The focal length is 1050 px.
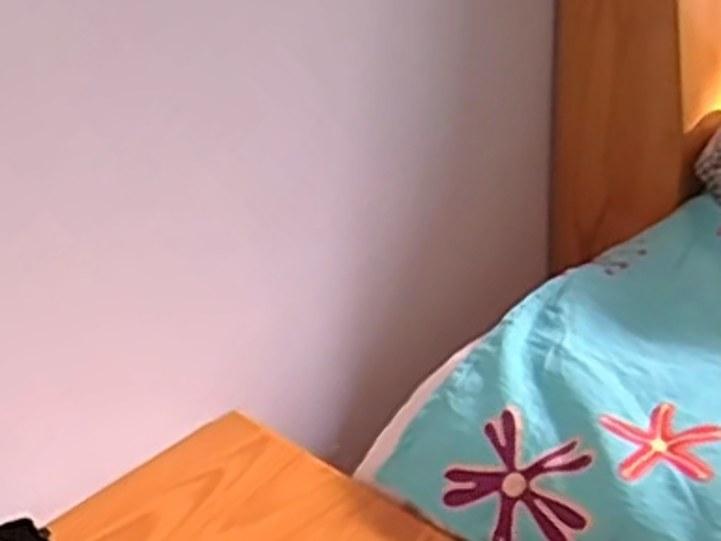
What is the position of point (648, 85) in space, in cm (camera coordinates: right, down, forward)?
(22.9, -14.7, 81.8)

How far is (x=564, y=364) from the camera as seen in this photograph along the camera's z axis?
2.159 feet

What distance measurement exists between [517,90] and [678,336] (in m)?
0.288

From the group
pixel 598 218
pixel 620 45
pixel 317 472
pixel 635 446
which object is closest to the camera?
pixel 635 446

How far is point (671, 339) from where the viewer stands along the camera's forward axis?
0.691 m

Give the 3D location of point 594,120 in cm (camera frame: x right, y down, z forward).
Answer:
(20.1, -12.8, 88.5)

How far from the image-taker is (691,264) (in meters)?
0.755

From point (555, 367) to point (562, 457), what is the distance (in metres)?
0.073

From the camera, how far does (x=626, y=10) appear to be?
0.803 meters

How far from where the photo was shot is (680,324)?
0.705 meters

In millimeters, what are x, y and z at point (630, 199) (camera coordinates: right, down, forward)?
(236, -62, 903)

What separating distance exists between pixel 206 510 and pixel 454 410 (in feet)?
0.539

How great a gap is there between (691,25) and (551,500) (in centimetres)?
48.7

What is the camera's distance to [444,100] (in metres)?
0.883

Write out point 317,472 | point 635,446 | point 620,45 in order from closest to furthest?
point 635,446 → point 317,472 → point 620,45

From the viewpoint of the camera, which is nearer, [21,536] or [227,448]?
[21,536]

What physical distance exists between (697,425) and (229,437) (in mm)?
306

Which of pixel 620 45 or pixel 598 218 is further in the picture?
pixel 598 218

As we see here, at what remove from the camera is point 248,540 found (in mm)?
625

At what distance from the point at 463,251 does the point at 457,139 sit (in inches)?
4.35

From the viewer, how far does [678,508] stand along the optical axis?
1.806ft

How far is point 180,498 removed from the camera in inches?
26.24
